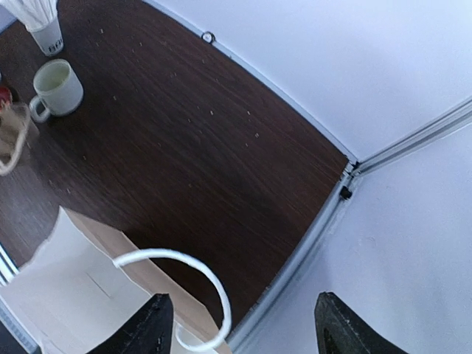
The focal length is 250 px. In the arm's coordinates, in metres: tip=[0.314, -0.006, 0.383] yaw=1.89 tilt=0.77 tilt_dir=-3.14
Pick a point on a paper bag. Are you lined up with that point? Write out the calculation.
Paper bag: at (89, 300)
Spot straight below the gripper: (185, 265)
Offset right in the picture: about -0.159 m
Offset up in the picture: about -0.062 m
Picture right, in the arm's axes = (cos(yaw), sin(yaw)) = (cos(1.89), sin(1.89)) = (-0.314, 0.949)
Picture up, in the arm's axes = (-sin(yaw), cos(yaw)) = (-0.949, -0.314)
Move = offset right * picture right + offset up * picture up = -0.159 * (-0.314, 0.949) + (-0.062) * (-0.949, -0.314) = (0.109, -0.131) m
Goal = tip + move = (0.314, -0.006) + (0.109, -0.131) = (0.423, -0.137) m
Length of the move = sqrt(0.109^2 + (-0.131)^2) = 0.170 m
Lined up (within 0.02 m)? 0.170 >= 0.02, so no
